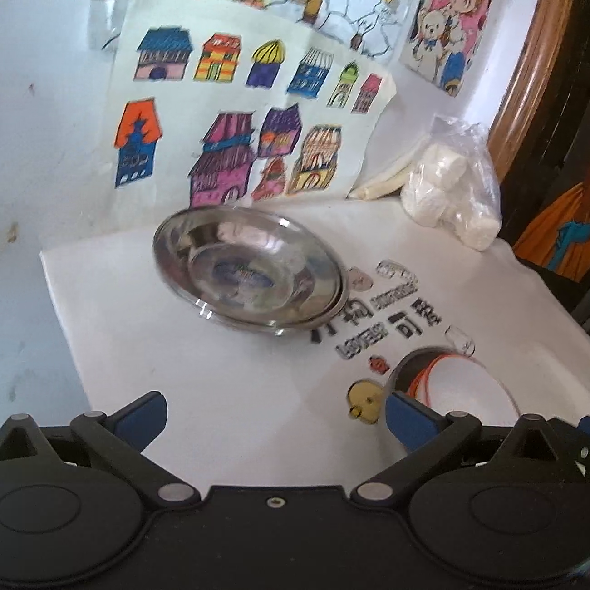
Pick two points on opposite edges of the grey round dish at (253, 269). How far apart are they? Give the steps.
Actual size ≈ 16.0 cm
Edge pixels: (154, 254), (347, 284)
Size in the image = √((347 - 154)² + (284 - 254)²) = 195 px
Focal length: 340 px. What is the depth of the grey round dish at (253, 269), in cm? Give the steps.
Depth = focal length × actual size / size in the image = 340 × 16.0 / 195 = 27.9 cm
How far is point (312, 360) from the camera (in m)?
0.259
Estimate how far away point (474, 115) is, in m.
0.564
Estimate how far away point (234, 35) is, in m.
0.223
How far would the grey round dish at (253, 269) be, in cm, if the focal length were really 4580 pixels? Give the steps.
Depth = focal length × actual size / size in the image = 4580 × 16.0 / 195 = 375.8 cm
